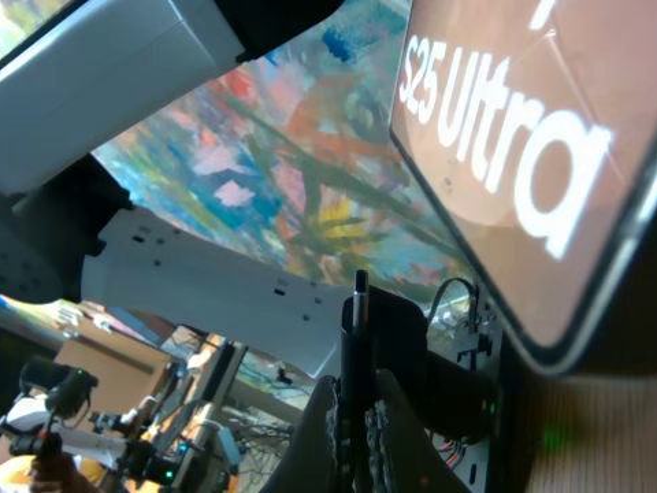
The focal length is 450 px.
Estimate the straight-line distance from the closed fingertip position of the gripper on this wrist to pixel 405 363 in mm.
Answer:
261

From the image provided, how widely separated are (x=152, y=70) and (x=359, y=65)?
2.203 feet

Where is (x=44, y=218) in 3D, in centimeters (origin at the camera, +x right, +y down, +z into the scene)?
(-17.2, -1.7, 27.3)

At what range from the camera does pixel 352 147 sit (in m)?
0.980

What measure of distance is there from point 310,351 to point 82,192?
187 millimetres

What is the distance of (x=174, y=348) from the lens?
2.333 m

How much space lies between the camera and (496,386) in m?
0.378

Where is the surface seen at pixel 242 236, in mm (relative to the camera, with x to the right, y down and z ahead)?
(-274, -33, 1445)

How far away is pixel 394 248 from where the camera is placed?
1.231 m

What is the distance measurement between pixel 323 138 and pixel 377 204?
0.226 m

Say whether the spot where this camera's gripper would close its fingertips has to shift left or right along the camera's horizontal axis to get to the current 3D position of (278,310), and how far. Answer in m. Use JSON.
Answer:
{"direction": "left", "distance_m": 0.038}

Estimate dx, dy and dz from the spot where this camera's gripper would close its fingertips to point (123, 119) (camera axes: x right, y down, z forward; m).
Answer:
(-0.102, -0.096, 0.123)

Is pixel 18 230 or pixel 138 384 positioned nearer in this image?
pixel 18 230

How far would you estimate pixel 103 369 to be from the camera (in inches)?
140.18

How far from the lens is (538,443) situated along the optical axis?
34.8cm

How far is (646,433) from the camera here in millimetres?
280

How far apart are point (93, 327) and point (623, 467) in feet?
12.602

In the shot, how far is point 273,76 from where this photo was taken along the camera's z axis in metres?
0.889

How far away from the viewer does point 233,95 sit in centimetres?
96.9

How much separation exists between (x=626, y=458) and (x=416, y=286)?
3.496ft

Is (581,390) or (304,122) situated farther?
(304,122)

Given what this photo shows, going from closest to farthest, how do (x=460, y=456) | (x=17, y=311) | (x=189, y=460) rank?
1. (x=460, y=456)
2. (x=189, y=460)
3. (x=17, y=311)

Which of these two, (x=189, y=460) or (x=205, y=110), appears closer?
(x=205, y=110)

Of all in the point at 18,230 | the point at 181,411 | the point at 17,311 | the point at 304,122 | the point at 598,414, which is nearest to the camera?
the point at 18,230

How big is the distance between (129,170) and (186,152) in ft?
0.926

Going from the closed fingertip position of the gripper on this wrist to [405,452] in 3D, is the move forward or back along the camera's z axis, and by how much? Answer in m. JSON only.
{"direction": "back", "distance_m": 0.033}

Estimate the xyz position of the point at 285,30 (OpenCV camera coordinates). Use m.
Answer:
(-0.018, -0.090, 0.185)
